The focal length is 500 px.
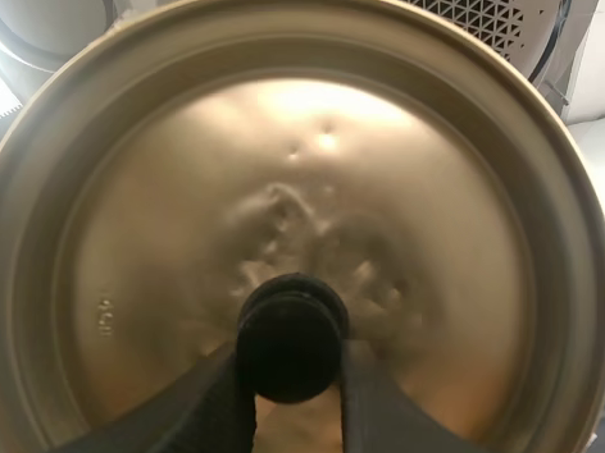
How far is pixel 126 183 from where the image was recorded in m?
0.153

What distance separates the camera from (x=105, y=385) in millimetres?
153

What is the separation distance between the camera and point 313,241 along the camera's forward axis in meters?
0.146

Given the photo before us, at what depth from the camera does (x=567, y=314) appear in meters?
0.136

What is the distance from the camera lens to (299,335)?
0.117 metres

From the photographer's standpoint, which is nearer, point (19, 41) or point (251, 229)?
point (251, 229)

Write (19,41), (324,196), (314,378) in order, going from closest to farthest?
(314,378), (324,196), (19,41)

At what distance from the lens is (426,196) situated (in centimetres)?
14.4

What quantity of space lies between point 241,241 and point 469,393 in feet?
0.269

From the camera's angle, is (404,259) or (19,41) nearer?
(404,259)

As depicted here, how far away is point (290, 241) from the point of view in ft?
0.481

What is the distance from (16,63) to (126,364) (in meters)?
1.565

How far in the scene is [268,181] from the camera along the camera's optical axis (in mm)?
148

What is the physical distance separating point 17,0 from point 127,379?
1.460 m

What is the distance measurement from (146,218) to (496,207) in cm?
10.3

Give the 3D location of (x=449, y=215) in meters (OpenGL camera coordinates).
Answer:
(0.043, 0.003, -0.144)

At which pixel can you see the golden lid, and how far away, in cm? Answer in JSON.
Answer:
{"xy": [289, 173], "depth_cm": 14.8}

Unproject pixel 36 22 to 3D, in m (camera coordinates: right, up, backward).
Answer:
(-0.684, 0.529, -1.356)
